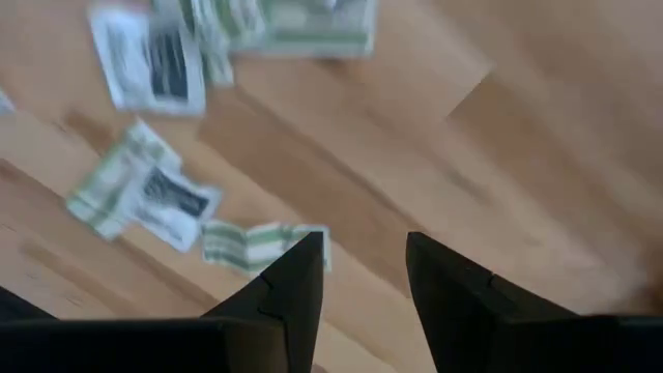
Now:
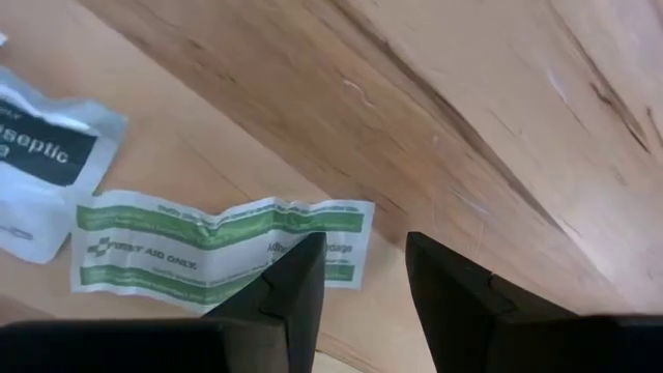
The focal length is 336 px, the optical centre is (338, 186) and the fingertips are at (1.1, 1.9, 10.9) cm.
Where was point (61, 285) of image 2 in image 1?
[196, 260]
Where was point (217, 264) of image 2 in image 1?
[251, 254]
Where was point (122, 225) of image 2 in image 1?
[217, 234]
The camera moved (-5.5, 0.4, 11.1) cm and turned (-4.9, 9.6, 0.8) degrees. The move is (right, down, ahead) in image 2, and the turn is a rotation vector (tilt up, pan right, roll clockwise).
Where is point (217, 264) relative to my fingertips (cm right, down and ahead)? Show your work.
In image 1: (251, 254)
Lens distortion: small
With the camera's turn undone = (251, 254) rotated by (4.9, -9.6, -0.8) degrees = (190, 229)
Parallax in y = 229 - 264 = -35 px
Pixels from centre = 229 - 186 = 43 px
Depth = (focal length * move down - pixels from centre * move ahead) / parallax = (336 * 0.4 - 43 * 11.1) / (-35) = (134.4 - 477.3) / (-35) = -342.9 / (-35) = 9.8 cm
Right of the camera = (x - centre x) * depth / focal length = (217 - 338) * 9.8 / 336 = -3.5 cm
Down from the camera = (y - centre y) * depth / focal length = (264 - 186) * 9.8 / 336 = 2.3 cm
From the fingertips = (right, down, depth) - fingertips = (-3.5, 2.3, 9.8) - (1.1, 1.9, 10.9) = (-4.6, 0.4, -1.1) cm
Between the fingers? maybe
